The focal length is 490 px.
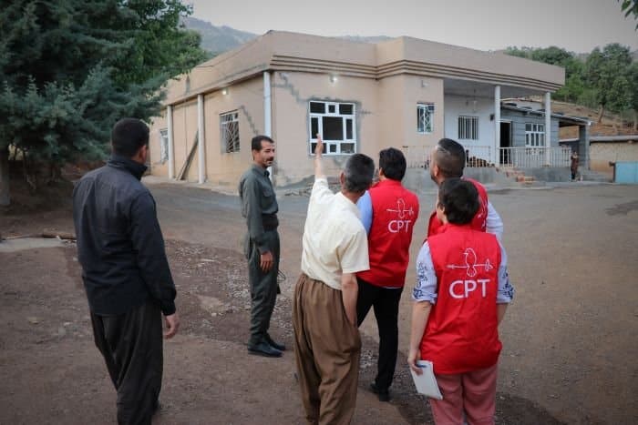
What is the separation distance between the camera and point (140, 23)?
1209cm

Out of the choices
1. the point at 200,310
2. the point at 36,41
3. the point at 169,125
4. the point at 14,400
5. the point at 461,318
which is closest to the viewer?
the point at 461,318

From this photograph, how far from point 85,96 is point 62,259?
12.1 ft

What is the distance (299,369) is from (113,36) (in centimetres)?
962

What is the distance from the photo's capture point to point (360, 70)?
1702 centimetres

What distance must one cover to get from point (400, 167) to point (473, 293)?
1306 millimetres

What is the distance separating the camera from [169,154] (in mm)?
22672

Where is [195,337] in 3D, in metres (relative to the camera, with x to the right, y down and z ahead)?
(-1.19, 1.20, 4.74)

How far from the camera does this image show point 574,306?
17.7ft

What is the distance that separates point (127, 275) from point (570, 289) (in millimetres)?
5262

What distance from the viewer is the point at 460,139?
21.6 m

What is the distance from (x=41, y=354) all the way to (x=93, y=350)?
1.30 feet

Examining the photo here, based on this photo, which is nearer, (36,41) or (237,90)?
(36,41)

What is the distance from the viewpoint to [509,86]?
2056 cm

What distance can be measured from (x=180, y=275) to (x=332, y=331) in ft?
14.9

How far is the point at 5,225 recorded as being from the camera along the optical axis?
9039 mm

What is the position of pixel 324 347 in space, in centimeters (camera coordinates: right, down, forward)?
(3, 73, 266)

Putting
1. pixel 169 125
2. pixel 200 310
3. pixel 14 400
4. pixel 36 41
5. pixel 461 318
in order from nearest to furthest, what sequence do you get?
pixel 461 318
pixel 14 400
pixel 200 310
pixel 36 41
pixel 169 125

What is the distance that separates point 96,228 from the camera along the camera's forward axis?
2.55m

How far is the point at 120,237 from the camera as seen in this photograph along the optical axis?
252 centimetres

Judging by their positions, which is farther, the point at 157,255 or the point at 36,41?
the point at 36,41

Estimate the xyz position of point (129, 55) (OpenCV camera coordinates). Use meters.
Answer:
(-4.29, -3.56, 11.16)

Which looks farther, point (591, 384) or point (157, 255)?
point (591, 384)
